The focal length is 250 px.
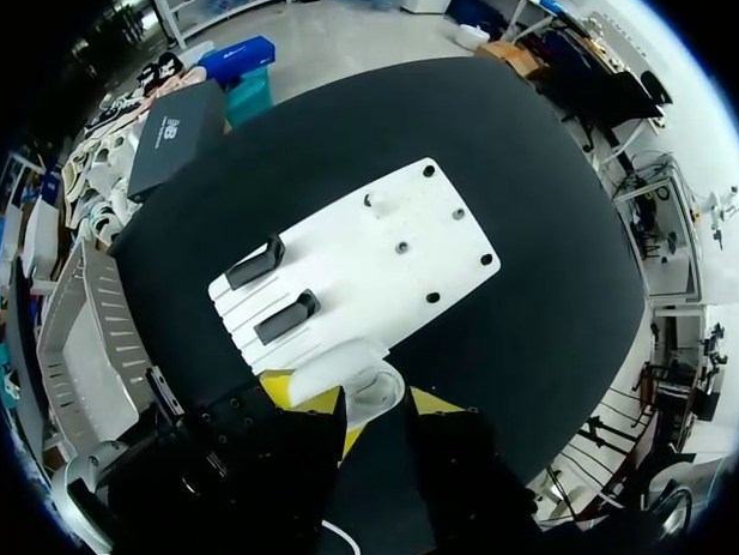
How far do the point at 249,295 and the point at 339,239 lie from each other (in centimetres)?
11.0

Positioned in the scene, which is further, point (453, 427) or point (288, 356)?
point (288, 356)

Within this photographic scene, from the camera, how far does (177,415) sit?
0.093 metres

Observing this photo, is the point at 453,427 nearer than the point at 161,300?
Yes

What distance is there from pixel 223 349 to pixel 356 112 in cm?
33.4

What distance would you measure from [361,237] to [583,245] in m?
0.364

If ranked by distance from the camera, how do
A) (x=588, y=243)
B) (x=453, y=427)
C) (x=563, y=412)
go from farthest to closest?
(x=588, y=243), (x=563, y=412), (x=453, y=427)

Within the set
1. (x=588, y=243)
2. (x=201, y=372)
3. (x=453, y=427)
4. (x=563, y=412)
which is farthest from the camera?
(x=588, y=243)

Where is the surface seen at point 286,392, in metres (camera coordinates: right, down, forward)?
(-0.038, 0.051, 0.101)

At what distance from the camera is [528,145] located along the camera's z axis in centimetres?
31.2

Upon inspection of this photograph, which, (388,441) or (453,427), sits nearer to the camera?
(453,427)

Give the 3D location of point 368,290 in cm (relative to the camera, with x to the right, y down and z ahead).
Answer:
(-0.1, 1.3, 25.2)

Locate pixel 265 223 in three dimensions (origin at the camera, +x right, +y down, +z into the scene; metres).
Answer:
(-0.114, -0.060, 0.257)

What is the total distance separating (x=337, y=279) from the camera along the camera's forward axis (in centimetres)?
25.0

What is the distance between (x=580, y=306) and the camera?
29.1cm

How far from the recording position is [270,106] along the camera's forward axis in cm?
90.8

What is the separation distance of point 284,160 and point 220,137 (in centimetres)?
11.6

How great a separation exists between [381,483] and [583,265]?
439 millimetres

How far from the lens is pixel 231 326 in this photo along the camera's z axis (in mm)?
234

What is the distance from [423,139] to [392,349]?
0.856 feet

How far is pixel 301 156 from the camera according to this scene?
270 millimetres

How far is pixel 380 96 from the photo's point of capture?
0.292 m

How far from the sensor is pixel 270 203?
10.26 inches
